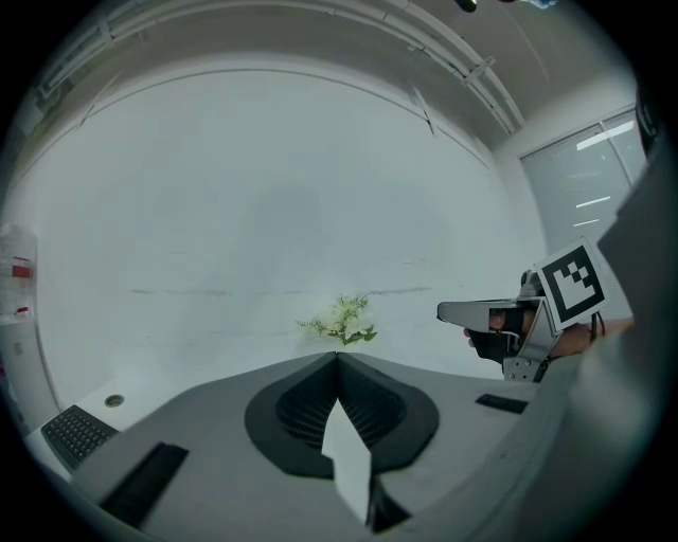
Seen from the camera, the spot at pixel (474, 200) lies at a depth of 0.85 metres.
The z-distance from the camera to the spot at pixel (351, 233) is 0.52 metres.
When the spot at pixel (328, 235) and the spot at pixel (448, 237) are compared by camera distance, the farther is the spot at pixel (448, 237).
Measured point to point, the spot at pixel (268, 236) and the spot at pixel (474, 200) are 1.26 metres apart.
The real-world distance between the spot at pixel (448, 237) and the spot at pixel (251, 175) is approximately 0.87 metres.
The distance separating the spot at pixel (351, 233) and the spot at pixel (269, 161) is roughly 0.38 metres.
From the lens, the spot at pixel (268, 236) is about 0.44 metres away.
